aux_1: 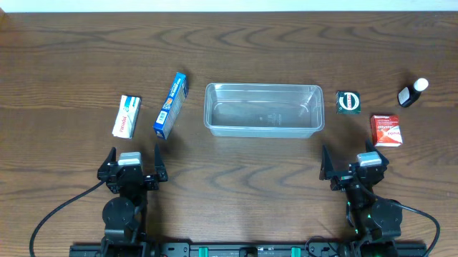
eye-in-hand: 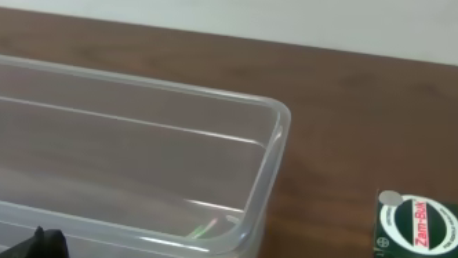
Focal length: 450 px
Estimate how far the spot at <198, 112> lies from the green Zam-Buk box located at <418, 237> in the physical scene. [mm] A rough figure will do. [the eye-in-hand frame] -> 173
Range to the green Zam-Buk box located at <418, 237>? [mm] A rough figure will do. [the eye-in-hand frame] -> 287
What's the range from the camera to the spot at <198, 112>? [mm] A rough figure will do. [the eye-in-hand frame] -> 323
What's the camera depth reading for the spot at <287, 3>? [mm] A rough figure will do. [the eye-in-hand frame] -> 576
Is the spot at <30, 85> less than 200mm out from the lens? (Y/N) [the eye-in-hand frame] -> N.
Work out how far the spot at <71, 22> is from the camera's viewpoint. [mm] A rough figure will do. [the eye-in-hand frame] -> 657
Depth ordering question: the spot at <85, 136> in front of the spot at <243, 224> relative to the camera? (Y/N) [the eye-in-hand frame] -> N.
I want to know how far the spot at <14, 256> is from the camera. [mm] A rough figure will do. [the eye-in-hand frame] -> 85
